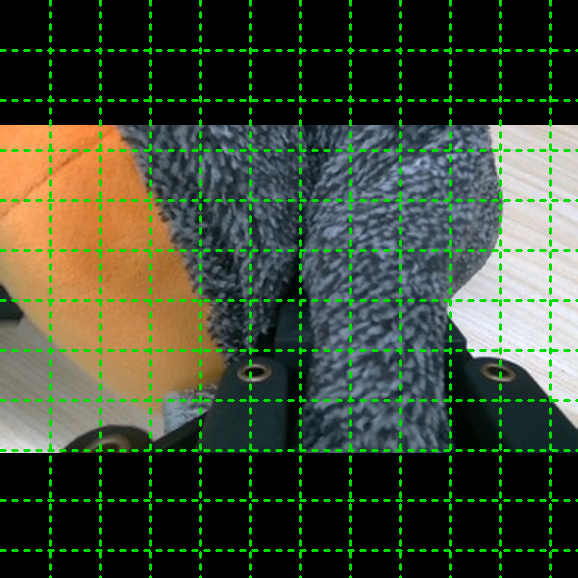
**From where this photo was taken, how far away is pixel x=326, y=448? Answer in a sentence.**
Its depth is about 63 mm.

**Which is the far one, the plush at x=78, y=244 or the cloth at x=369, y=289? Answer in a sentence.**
I think the plush.

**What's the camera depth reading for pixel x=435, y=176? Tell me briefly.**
About 78 mm from the camera.

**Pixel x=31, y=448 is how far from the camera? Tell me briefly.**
164 mm.

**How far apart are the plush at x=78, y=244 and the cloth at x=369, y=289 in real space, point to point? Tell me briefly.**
Estimated: 79 mm.

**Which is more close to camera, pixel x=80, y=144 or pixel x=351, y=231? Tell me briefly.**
Pixel x=351, y=231, I think.

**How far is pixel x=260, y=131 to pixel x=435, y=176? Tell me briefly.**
approx 36 mm

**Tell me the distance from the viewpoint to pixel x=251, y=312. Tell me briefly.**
Depth: 92 mm.

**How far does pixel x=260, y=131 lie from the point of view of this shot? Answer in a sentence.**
The camera is 84 mm from pixel x=260, y=131.

